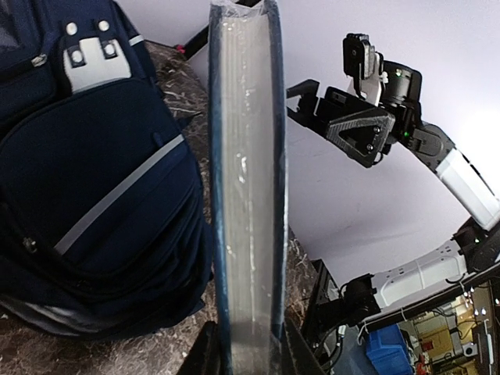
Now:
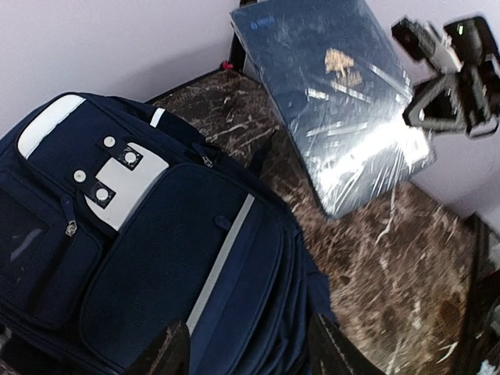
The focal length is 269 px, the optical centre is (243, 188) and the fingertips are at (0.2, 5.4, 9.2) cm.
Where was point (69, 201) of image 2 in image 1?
[51, 39]
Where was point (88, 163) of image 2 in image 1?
[81, 27]
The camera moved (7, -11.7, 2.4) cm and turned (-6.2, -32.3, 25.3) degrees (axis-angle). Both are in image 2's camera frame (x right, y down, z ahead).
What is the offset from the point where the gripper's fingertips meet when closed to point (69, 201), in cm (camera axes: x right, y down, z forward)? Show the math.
Same point in image 1: (51, 39)
Lens distortion: too large to triangulate
Depth ≈ 24.4 cm
Right of the camera ≈ -18.5 cm
Down from the camera ≈ 1.3 cm
Offset = (right, down, depth) − fingertips = (-18.5, 1.3, 24.4) − (0.2, 5.4, 9.2) = (-18.7, -4.1, 15.2) cm
Between the fingers? no
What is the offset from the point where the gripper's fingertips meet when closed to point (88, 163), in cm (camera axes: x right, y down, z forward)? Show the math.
Same point in image 1: (81, 27)
Lens distortion: too large to triangulate
Depth ≈ 27.1 cm
Right of the camera ≈ -17.7 cm
Down from the camera ≈ -2.8 cm
Offset = (right, down, depth) − fingertips = (-17.7, -2.8, 27.1) − (0.2, 5.4, 9.2) = (-17.9, -8.2, 17.9) cm
Between the fingers? no
